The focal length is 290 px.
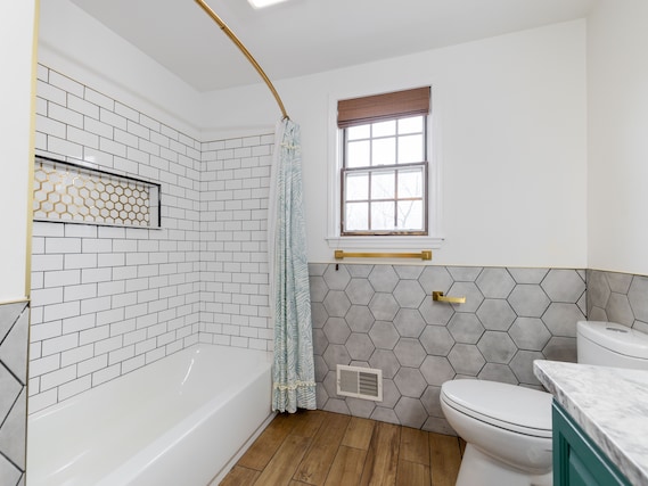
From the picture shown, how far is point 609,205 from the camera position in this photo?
1.46 metres

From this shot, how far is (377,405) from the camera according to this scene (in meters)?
1.96

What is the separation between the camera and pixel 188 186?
2.27m

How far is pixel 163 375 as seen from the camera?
1981 millimetres

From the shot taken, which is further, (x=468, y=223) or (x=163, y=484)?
(x=468, y=223)

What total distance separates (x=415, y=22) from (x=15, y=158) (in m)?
1.93

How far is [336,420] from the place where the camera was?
1.96m

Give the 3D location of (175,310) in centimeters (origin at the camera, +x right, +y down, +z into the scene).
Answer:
(-111, 50, 215)

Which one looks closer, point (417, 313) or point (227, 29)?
point (227, 29)

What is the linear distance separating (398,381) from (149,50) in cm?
276

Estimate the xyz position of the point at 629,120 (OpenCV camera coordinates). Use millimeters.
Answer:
(1380, -557, 1331)

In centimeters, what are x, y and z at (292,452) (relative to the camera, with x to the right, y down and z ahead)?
(-18, 119, 164)

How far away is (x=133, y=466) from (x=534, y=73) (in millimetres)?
2764

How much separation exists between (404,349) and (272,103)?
6.72 feet

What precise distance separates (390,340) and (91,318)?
1793mm

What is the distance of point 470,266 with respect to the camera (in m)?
1.81

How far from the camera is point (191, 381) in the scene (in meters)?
2.12

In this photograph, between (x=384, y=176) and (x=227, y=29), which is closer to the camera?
(x=227, y=29)

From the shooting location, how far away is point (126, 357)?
1.79 metres

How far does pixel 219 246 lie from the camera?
235 centimetres

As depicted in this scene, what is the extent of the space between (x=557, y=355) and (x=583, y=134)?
4.14 feet
